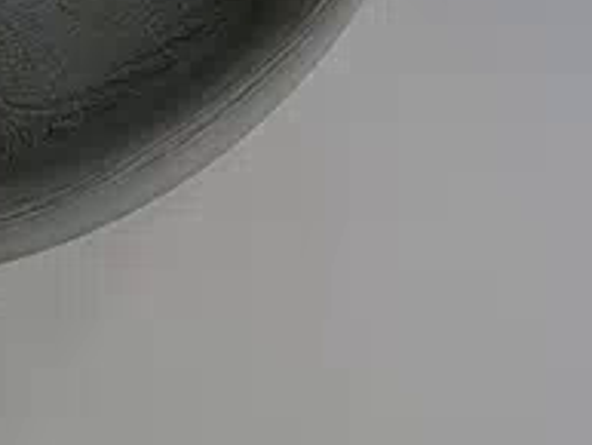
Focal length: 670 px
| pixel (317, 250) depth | 360 millimeters |
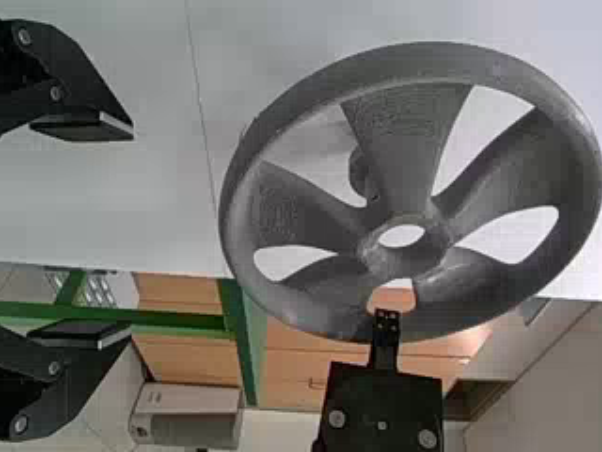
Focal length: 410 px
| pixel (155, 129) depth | 470 millimeters |
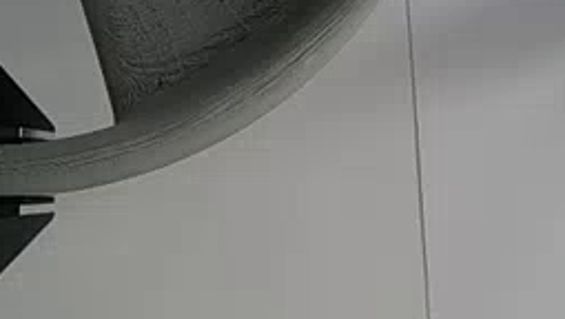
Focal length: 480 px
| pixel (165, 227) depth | 381 millimeters |
